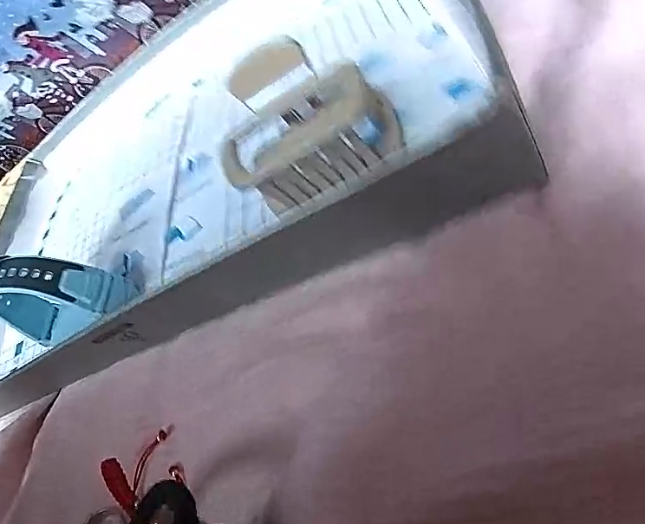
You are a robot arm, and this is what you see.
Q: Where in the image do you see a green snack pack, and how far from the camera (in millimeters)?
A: not in the image
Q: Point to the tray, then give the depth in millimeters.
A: (277, 262), 173 millimeters
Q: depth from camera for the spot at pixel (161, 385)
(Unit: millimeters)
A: around 197 millimeters
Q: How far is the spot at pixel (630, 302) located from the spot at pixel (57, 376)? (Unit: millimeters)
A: around 239 millimeters
